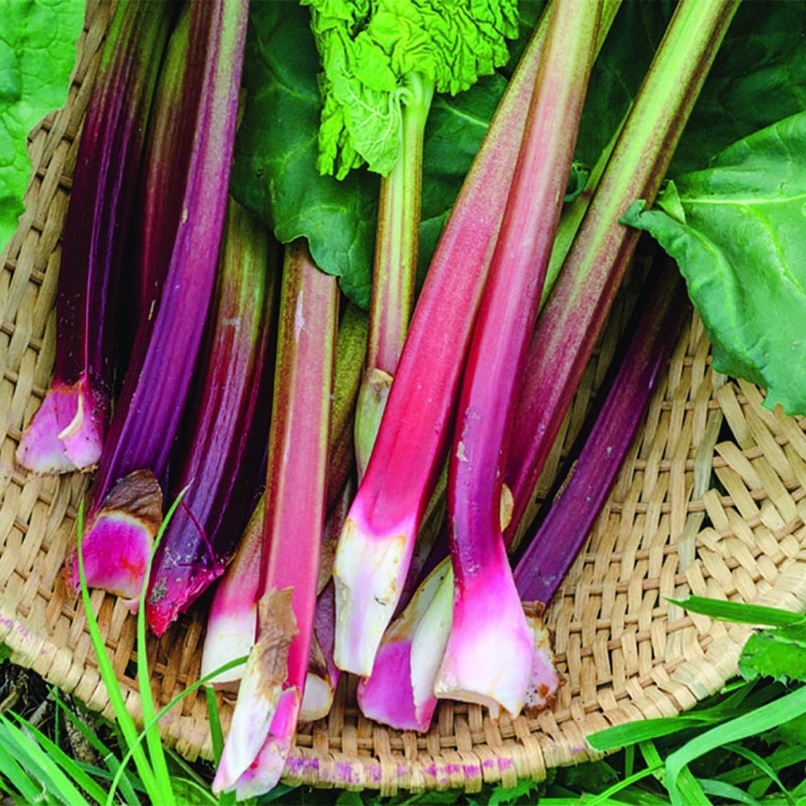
Roughly how far is the pink rhubarb stalk located at (426, 392) from the green rhubarb stalk located at (394, 266) in the actual scene?
Roughly 7.4 cm in a straight line.
Estimate how far from the lens the green grass blade located at (111, 678) is.
70.9 cm or so.
What's the camera's distance to the pink rhubarb stalk located at (426, 392)?
Its depth is about 72.9 cm.
Let me check the distance from point (126, 9) to the green grass blade located at (111, 678).
34.1 cm or so.
Tell me the distance from the camera to the green rhubarb stalk located at (394, 266).
Estimated at 76.9 cm.
depth of point (393, 106)
Depth: 75.4 cm.
